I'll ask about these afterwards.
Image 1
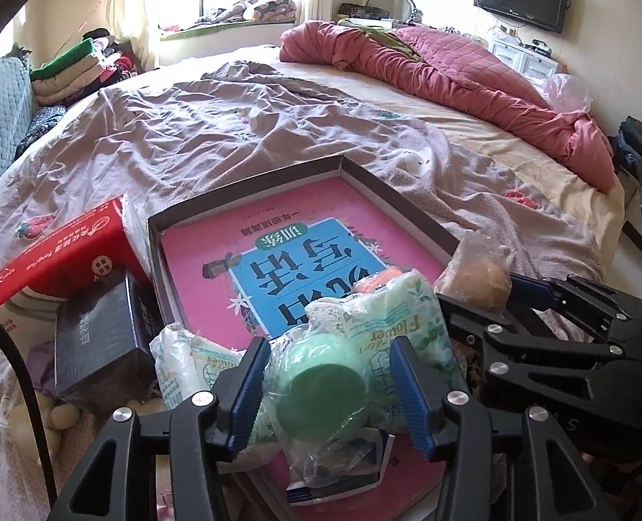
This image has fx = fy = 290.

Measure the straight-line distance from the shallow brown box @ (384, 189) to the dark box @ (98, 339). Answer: approximately 27.1 centimetres
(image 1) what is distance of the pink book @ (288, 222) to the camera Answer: approximately 26.9 centimetres
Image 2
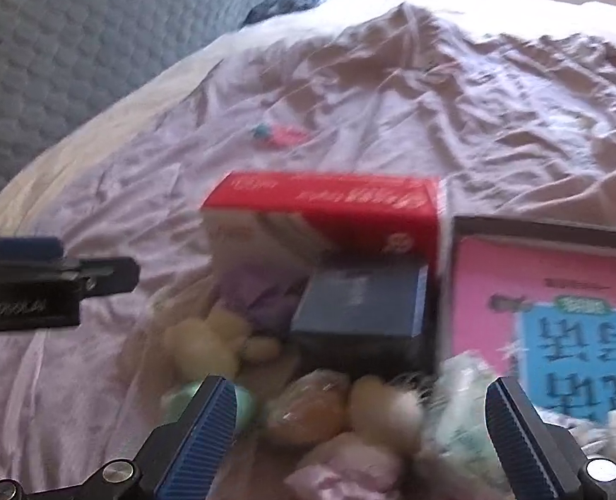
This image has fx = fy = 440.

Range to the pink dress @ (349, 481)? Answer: approximately 19.7 centimetres
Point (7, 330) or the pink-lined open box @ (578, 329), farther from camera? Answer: the pink-lined open box @ (578, 329)
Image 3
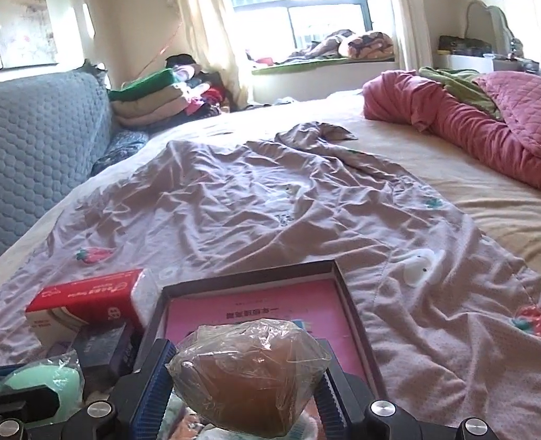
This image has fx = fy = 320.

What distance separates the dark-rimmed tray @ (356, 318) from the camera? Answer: approximately 30.5 centimetres
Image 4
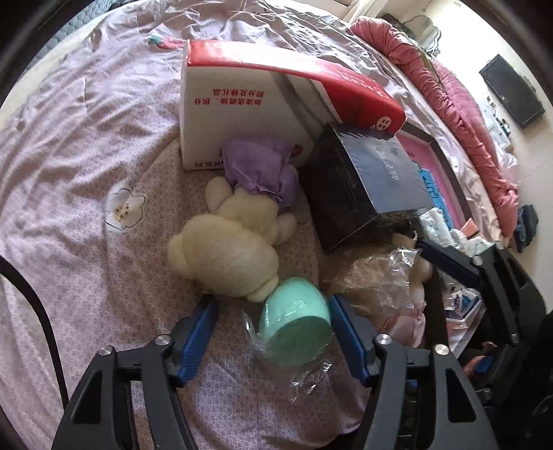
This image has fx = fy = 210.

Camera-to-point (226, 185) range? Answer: approximately 12.0 centimetres
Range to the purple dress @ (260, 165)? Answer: approximately 11.6 centimetres
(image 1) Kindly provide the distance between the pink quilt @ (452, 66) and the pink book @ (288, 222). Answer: approximately 76.5 centimetres
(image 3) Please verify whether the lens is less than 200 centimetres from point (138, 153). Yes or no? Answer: yes
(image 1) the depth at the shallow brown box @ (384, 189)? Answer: approximately 27.6 centimetres
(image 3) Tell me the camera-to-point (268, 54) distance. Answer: approximately 327.1 centimetres
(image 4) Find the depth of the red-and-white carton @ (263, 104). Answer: approximately 10.2 centimetres
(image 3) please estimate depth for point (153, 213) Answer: approximately 68.7 centimetres
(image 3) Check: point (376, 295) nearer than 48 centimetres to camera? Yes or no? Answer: yes
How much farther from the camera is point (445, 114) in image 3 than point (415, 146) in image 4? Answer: 56.2 centimetres
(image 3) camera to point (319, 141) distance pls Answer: approximately 86.5 centimetres
